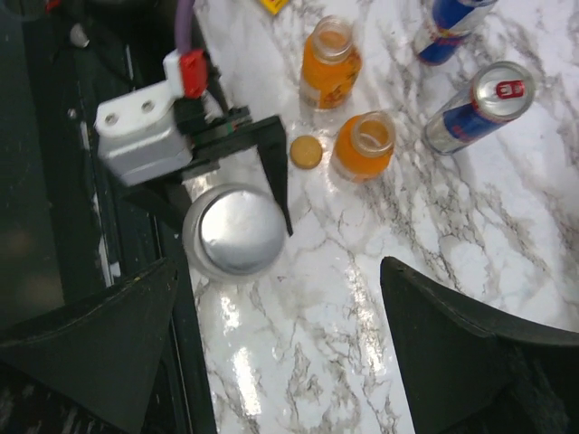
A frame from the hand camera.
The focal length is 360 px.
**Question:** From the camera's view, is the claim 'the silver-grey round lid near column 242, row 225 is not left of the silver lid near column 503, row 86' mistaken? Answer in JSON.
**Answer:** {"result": "yes"}

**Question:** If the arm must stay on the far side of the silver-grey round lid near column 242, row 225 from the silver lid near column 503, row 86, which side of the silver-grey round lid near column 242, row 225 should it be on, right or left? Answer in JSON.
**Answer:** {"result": "left"}

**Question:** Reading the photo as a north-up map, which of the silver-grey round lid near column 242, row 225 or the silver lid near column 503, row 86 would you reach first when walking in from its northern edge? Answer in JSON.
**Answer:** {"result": "the silver lid"}

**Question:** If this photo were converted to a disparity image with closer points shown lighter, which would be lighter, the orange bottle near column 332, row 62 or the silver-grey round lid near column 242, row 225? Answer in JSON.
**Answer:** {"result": "the silver-grey round lid"}

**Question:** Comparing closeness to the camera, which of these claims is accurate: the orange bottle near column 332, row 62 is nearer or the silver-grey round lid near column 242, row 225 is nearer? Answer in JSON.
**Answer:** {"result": "the silver-grey round lid is nearer"}

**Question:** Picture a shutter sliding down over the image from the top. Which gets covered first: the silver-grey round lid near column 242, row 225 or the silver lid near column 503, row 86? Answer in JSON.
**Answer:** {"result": "the silver lid"}

